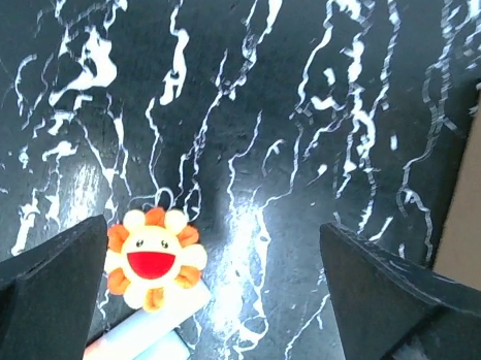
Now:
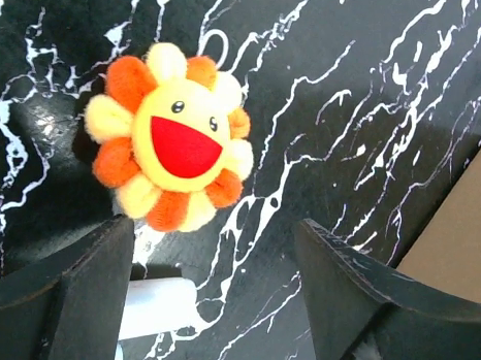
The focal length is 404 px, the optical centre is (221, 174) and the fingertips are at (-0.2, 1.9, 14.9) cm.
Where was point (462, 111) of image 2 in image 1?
[427, 79]
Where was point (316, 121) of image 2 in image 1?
[263, 174]
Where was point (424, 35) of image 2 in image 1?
[328, 62]
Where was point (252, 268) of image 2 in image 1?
[273, 287]
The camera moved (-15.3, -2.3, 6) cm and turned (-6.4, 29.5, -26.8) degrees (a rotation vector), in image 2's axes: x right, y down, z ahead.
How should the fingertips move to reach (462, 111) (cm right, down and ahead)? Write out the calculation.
Same point in image 1: (427, 79)
Lens distortion: small
With the camera's turn undone = (427, 79) rotated by (6.4, -29.5, 26.8) degrees = (239, 94)
Shift in x = 239 - 462 = -223 px
Pixels from centre = 239 - 221 = 18 px
Depth = (focal length · move right - pixels from centre · move ahead) / shift = (404 · (-15.3) - 18 · 6) / (-223) = (-6181.2 - 108) / (-223) = -6289.2 / (-223) = 28.2 cm
Right of the camera ≈ 17.1 cm
Down from the camera ≈ -4.4 cm
Offset = (right, down, depth) - fingertips = (17.1, -4.4, 28.2) - (-0.2, 1.9, 14.9) = (17.3, -6.3, 13.3) cm
Would the fingertips close on that exact spot? no
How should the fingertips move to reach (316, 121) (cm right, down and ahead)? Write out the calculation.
Same point in image 1: (263, 174)
Lens distortion: small
With the camera's turn undone = (263, 174) rotated by (6.4, -29.5, 26.8) degrees = (59, 96)
Shift in x = 59 - 316 = -257 px
Pixels from centre = 59 - 221 = -162 px
Depth = (focal length · move right - pixels from centre · move ahead) / shift = (404 · (-15.3) - (-162) · 6) / (-257) = (-6181.2 - (-972)) / (-257) = -5209.2 / (-257) = 20.3 cm
Right of the camera = (x - centre x) · depth / focal length = (316 - 221) · 20.3 / 404 = 4.8 cm
Down from the camera = (y - centre y) · depth / focal length = (121 - 174) · 20.3 / 404 = -2.7 cm
Offset = (right, down, depth) - fingertips = (4.8, -2.7, 20.3) - (-0.2, 1.9, 14.9) = (5.0, -4.6, 5.4) cm
Would the fingertips close on that exact spot? no
